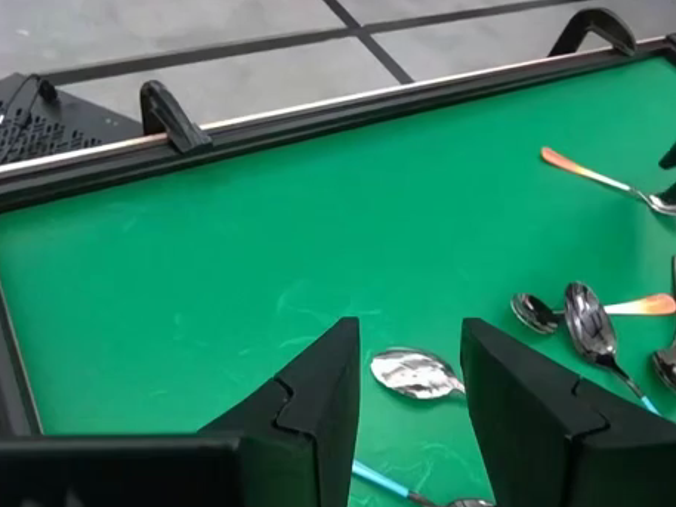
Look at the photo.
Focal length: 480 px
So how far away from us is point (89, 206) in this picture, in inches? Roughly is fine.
13 inches
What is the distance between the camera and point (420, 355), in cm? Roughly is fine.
31 centimetres
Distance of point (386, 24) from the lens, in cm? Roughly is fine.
216 centimetres
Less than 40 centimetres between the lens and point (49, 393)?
yes
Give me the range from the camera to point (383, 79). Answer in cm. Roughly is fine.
191 centimetres
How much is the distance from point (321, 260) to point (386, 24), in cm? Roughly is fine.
210 centimetres
